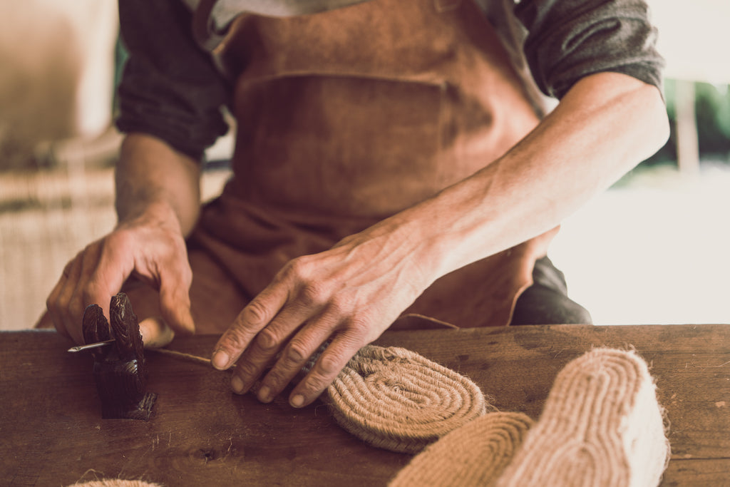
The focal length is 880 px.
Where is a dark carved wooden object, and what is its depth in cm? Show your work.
Position in the image: (118, 360)
Opposite edges: (112, 297), (130, 418)
Size in the image = √((130 − 112)² + (418 − 297)²) = 122 px
Real size ≈ 9.7 cm
Distance from the camera = focal length × real size / size in the image = 880 × 9.7 / 122 = 70.0 cm
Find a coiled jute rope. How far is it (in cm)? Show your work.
Position in the image: (396, 396)
Opposite edges: (159, 352), (492, 410)
Size in the image = √((492 − 159)² + (410 − 352)²) = 338 px
Real size ≈ 26.5 cm
Distance from the camera = focal length × real size / size in the image = 880 × 26.5 / 338 = 69.0 cm
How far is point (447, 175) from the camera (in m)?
0.961
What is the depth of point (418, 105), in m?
0.954
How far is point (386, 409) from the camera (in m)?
0.680
